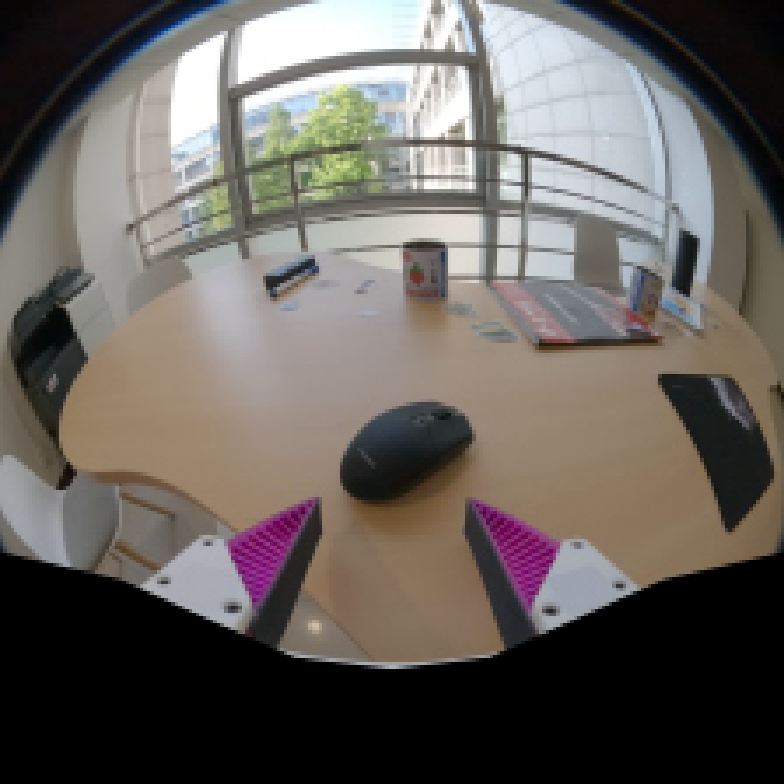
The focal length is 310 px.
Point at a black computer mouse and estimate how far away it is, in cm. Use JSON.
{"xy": [404, 446], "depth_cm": 21.2}
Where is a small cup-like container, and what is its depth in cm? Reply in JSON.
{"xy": [425, 267], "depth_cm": 42.4}
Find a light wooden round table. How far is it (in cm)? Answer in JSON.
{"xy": [246, 386], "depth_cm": 33.1}
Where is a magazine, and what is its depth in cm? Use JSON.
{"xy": [561, 313], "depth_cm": 40.7}
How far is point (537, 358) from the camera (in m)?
0.33
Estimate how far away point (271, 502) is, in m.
0.22
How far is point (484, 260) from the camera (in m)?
1.69
